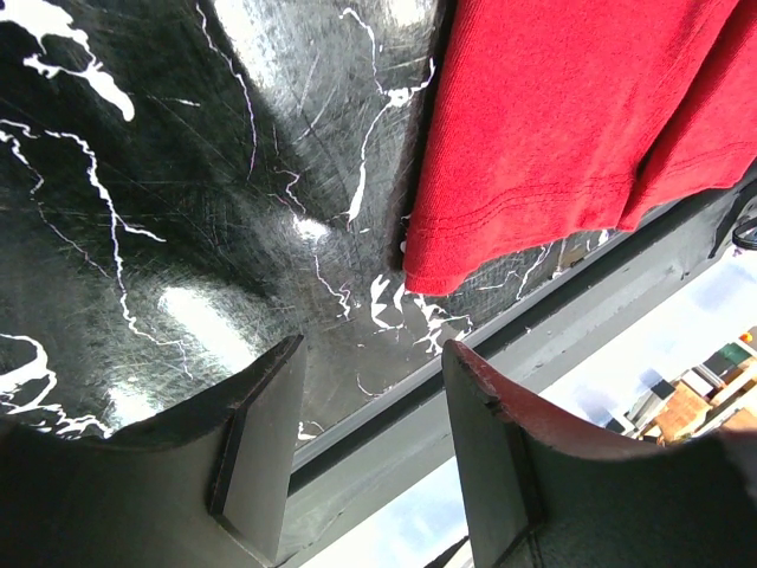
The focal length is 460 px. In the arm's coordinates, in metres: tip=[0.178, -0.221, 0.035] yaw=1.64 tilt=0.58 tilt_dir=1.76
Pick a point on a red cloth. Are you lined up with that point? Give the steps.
Red cloth: pixel (561, 94)
Spot straight below the gripper: (333, 296)
Offset right in the image ≈ 0.083 m
Offset up in the image ≈ 0.058 m
Image right, in the arm's axes = (cos(yaw), sin(yaw)) = (cos(1.64), sin(1.64)) = (-0.069, 0.998)
Image up, in the arm's axes = (-sin(yaw), cos(yaw)) = (-0.998, -0.069)
Move = offset right · image right + offset up · image up = 0.083 · (-0.069, 0.998) + 0.058 · (-0.998, -0.069) = (-0.064, 0.079) m
New position = tip + move = (0.178, -0.221) + (-0.064, 0.079) = (0.114, -0.142) m
Distance to move = √((-0.064)² + 0.079²) = 0.102 m
Lined up (within 0.02 m)? 0.102 ≥ 0.02, so no
